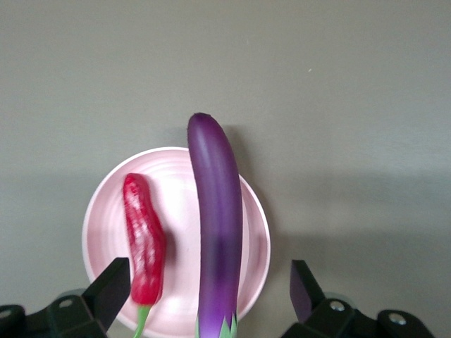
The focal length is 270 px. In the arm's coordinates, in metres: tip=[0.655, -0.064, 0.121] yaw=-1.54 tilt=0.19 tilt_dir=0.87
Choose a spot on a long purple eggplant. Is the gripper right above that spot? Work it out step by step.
Long purple eggplant: at (215, 168)
Going straight down, the gripper lands at: (225, 250)
Error right in the image ≈ -0.006 m
Error up in the image ≈ 0.067 m
Image right, in the arm's axes = (cos(yaw), sin(yaw)) = (cos(-1.54), sin(-1.54)) = (0.031, -1.000)
Image up, in the arm's axes = (-sin(yaw), cos(yaw)) = (1.000, 0.031)
Move = error right × image right + error up × image up = -0.006 × (0.031, -1.000) + 0.067 × (1.000, 0.031) = (0.067, 0.008) m
New position = tip + move = (0.655, -0.064) + (0.067, 0.008) = (0.722, -0.056) m
Distance to move = √(0.067² + 0.008²) = 0.067 m
Lined up (within 0.02 m)? 0.067 ≥ 0.02, so no
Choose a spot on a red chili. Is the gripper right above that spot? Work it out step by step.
Red chili: at (144, 230)
Going straight down, the gripper lands at: (225, 250)
Error right in the image ≈ -0.085 m
Error up in the image ≈ 0.011 m
Image right, in the arm's axes = (cos(yaw), sin(yaw)) = (cos(-1.54), sin(-1.54)) = (0.031, -1.000)
Image up, in the arm's axes = (-sin(yaw), cos(yaw)) = (1.000, 0.031)
Move = error right × image right + error up × image up = -0.085 × (0.031, -1.000) + 0.011 × (1.000, 0.031) = (0.008, 0.085) m
New position = tip + move = (0.655, -0.064) + (0.008, 0.085) = (0.663, 0.021) m
Distance to move = √(0.008² + 0.085²) = 0.085 m
Lined up (within 0.02 m)? 0.085 ≥ 0.02, so no
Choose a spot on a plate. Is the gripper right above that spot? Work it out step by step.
Plate: at (166, 167)
Going straight down, the gripper lands at: (225, 250)
Error right in the image ≈ -0.070 m
Error up in the image ≈ 0.073 m
Image right, in the arm's axes = (cos(yaw), sin(yaw)) = (cos(-1.54), sin(-1.54)) = (0.031, -1.000)
Image up, in the arm's axes = (-sin(yaw), cos(yaw)) = (1.000, 0.031)
Move = error right × image right + error up × image up = -0.070 × (0.031, -1.000) + 0.073 × (1.000, 0.031) = (0.071, 0.072) m
New position = tip + move = (0.655, -0.064) + (0.071, 0.072) = (0.726, 0.008) m
Distance to move = √(0.071² + 0.072²) = 0.101 m
Lined up (within 0.02 m)? 0.101 ≥ 0.02, so no
